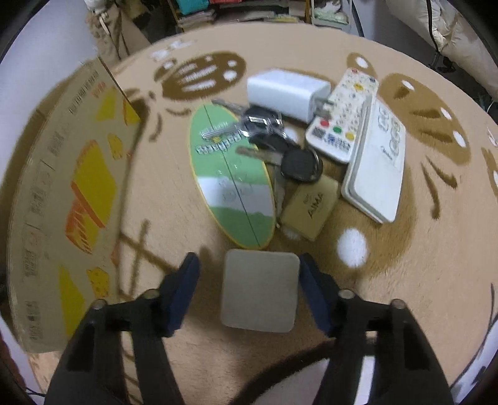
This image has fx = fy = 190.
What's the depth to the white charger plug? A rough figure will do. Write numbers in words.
one hundred thirty-one millimetres
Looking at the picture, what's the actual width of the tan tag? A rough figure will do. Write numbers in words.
thirty-one millimetres
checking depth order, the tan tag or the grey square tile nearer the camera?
the grey square tile
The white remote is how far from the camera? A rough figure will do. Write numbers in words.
one hundred thirty-seven millimetres
